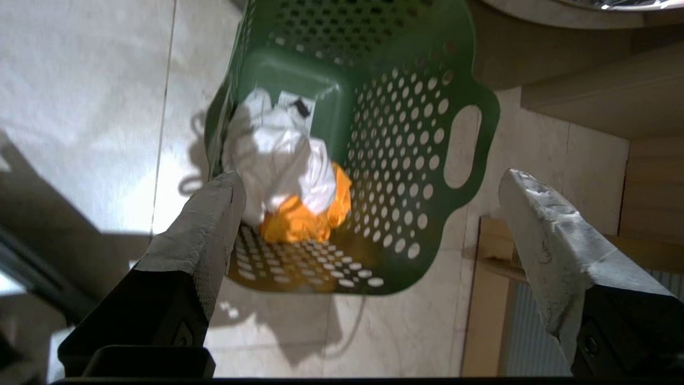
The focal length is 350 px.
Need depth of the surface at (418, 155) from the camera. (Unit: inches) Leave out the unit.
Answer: 19.6
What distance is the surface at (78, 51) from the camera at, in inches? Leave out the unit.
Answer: 20.1
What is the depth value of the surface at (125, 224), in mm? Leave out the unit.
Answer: 550
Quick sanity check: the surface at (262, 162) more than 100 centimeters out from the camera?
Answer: No.
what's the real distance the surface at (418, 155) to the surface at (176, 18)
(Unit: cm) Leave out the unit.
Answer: 45.5
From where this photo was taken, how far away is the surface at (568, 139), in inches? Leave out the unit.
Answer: 37.6
